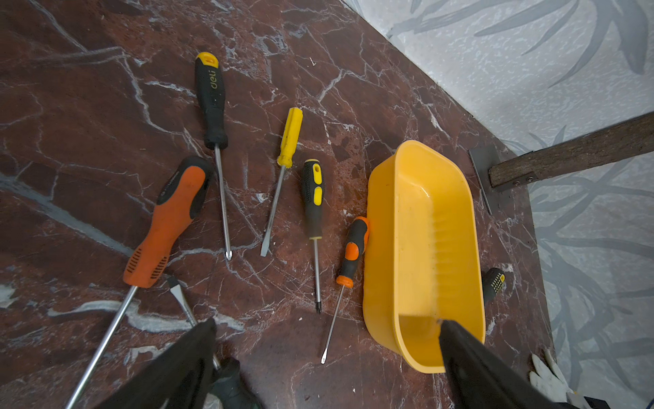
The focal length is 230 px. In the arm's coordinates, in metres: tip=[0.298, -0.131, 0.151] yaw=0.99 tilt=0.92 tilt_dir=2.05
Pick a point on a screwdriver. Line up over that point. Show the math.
Screwdriver: at (180, 199)
Spot straight below the gripper: (242, 304)
Error right in the picture ≈ -0.061 m
Error up in the picture ≈ 0.075 m
Picture right, in the arm's axes = (cos(yaw), sin(yaw)) = (cos(0.99), sin(0.99)) = (0.549, 0.836)
Picture up, in the arm's axes = (-sin(yaw), cos(yaw)) = (-0.836, 0.549)
Move = error right · picture right + error up · picture up = -0.061 · (0.549, 0.836) + 0.075 · (-0.836, 0.549) = (-0.096, -0.010) m
Target = tip + move = (0.298, -0.131) + (-0.096, -0.010) = (0.202, -0.141) m
Length of the move = √((-0.096)² + (-0.010)²) = 0.097 m
Lined up to begin with (within 0.02 m)? 0.097 ≥ 0.02, so no
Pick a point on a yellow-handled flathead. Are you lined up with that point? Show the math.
Yellow-handled flathead: at (294, 121)
Spot straight below the gripper: (242, 304)
Error right in the picture ≈ 0.034 m
Error up in the picture ≈ 0.180 m
Picture right, in the arm's axes = (cos(yaw), sin(yaw)) = (cos(0.99), sin(0.99)) = (0.549, 0.836)
Picture up, in the arm's axes = (-sin(yaw), cos(yaw)) = (-0.836, 0.549)
Move = error right · picture right + error up · picture up = 0.034 · (0.549, 0.836) + 0.180 · (-0.836, 0.549) = (-0.132, 0.127) m
Target = tip + move = (0.298, -0.131) + (-0.132, 0.127) = (0.166, -0.004) m
Length of the move = √((-0.132)² + 0.127²) = 0.183 m
Lined up (within 0.02 m)? 0.183 ≥ 0.02, so no
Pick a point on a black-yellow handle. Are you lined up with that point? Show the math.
Black-yellow handle: at (312, 171)
Spot straight below the gripper: (242, 304)
Error right in the picture ≈ 0.055 m
Error up in the picture ≈ 0.126 m
Picture right, in the arm's axes = (cos(yaw), sin(yaw)) = (cos(0.99), sin(0.99)) = (0.549, 0.836)
Picture up, in the arm's axes = (-sin(yaw), cos(yaw)) = (-0.836, 0.549)
Move = error right · picture right + error up · picture up = 0.055 · (0.549, 0.836) + 0.126 · (-0.836, 0.549) = (-0.075, 0.115) m
Target = tip + move = (0.298, -0.131) + (-0.075, 0.115) = (0.223, -0.016) m
Length of the move = √((-0.075)² + 0.115²) = 0.137 m
Lined up (within 0.02 m)? 0.137 ≥ 0.02, so no
